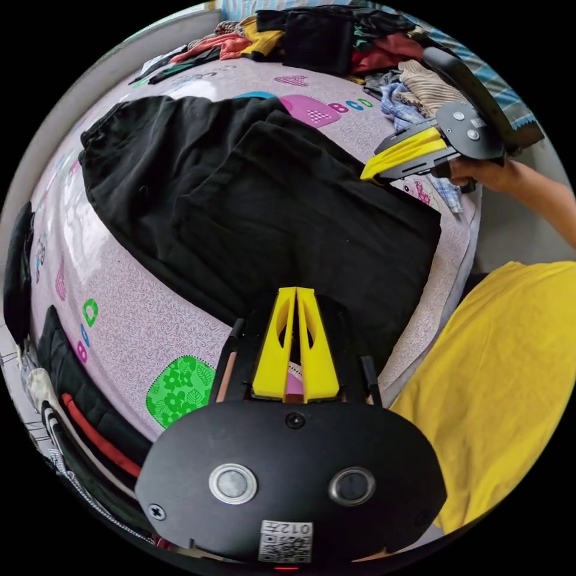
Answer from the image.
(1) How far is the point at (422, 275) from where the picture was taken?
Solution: 19.1 centimetres
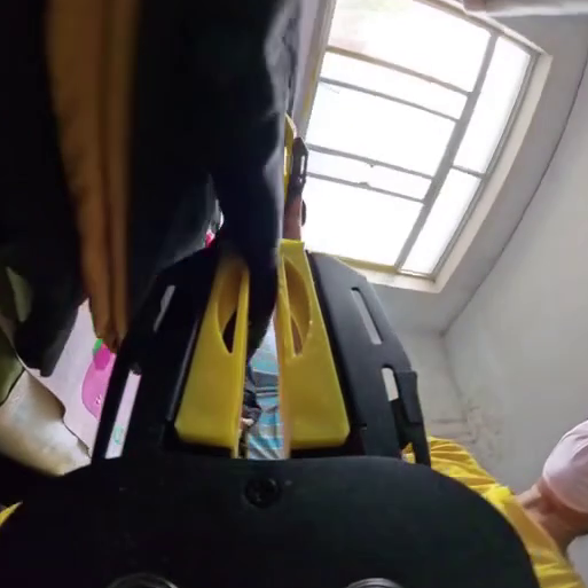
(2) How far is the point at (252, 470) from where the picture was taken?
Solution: 5.4 centimetres
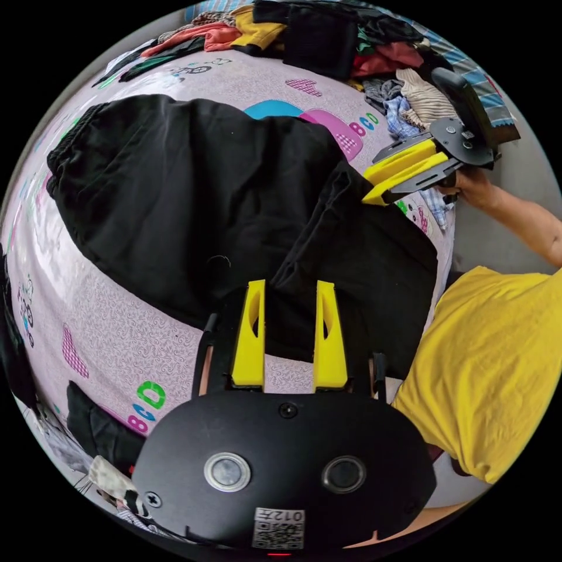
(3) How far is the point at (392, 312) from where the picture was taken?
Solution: 24.0 centimetres
